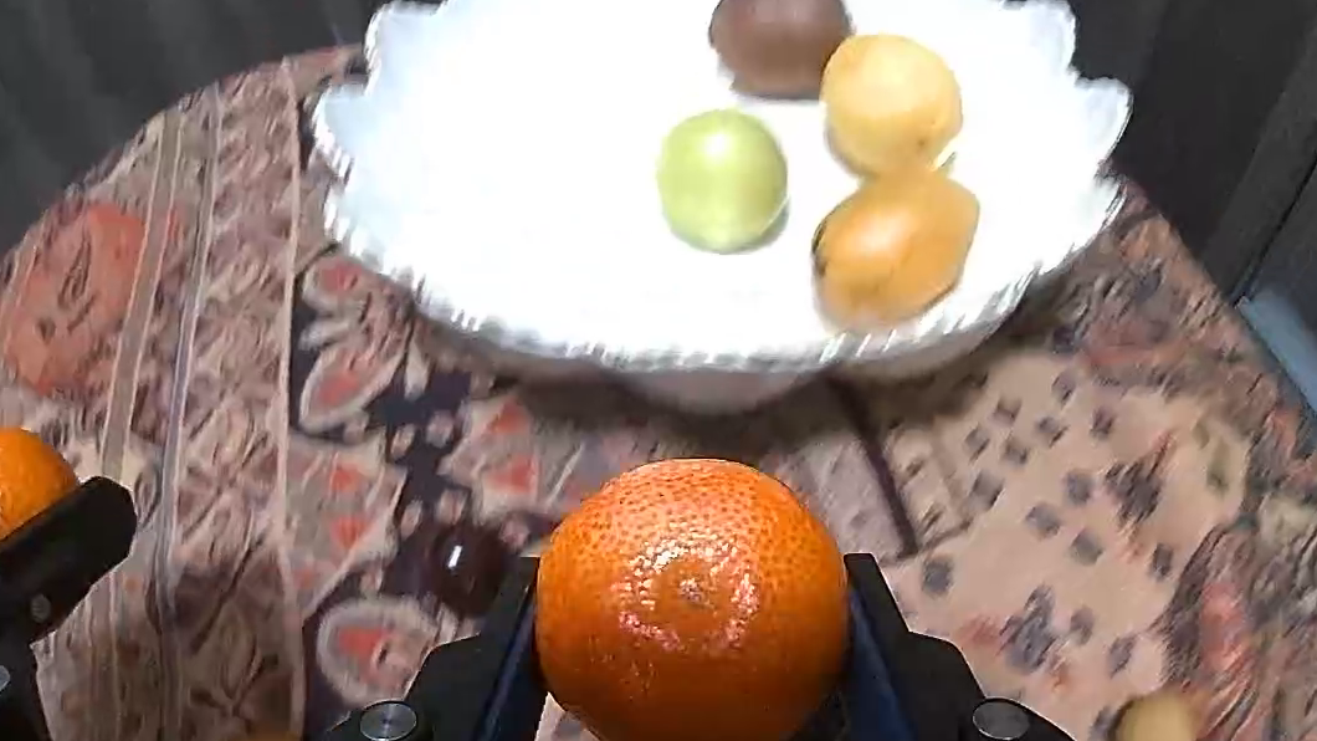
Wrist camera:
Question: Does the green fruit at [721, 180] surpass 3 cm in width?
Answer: yes

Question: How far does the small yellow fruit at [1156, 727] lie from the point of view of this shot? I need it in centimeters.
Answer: about 15.1 cm

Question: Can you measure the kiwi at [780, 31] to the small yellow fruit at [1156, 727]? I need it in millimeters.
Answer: about 278 mm

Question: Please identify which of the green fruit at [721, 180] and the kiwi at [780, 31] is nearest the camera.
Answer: the green fruit

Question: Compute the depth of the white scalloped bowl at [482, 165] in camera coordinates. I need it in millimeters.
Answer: about 289 mm

